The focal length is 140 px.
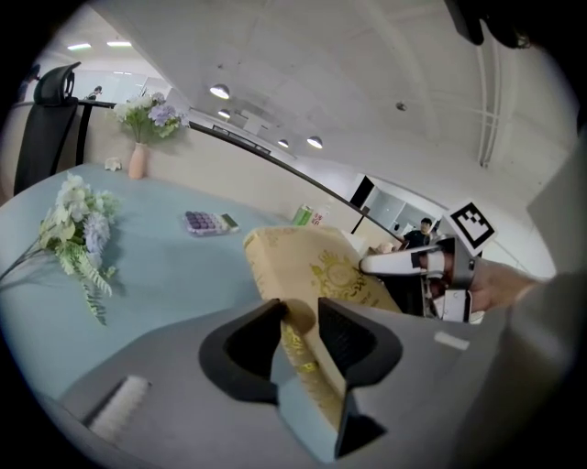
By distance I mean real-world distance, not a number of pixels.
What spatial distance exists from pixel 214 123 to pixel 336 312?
7.515 m

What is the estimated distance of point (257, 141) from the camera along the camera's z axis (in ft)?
18.217

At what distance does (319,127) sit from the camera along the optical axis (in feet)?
13.169

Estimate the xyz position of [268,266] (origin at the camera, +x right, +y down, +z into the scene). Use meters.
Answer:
(-0.024, 0.031, 0.119)

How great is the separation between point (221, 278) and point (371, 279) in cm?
25.9

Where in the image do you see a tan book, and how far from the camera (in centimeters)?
[315, 267], 12.8 centimeters

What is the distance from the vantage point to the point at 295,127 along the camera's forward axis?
14.880ft

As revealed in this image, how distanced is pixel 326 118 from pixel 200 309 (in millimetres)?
4899

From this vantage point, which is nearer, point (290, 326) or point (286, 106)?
point (290, 326)

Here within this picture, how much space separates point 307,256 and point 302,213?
0.406 m

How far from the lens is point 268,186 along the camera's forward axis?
65.0cm

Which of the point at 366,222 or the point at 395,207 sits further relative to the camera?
the point at 395,207

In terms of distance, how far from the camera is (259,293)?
0.842ft

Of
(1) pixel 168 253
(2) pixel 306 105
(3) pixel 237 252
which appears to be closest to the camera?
(1) pixel 168 253

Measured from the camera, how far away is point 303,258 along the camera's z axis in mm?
128

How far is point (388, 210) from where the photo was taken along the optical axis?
4.527 m

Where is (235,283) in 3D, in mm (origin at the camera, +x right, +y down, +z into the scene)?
(-118, 102, 248)

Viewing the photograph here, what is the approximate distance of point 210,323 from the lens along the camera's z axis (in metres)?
0.052
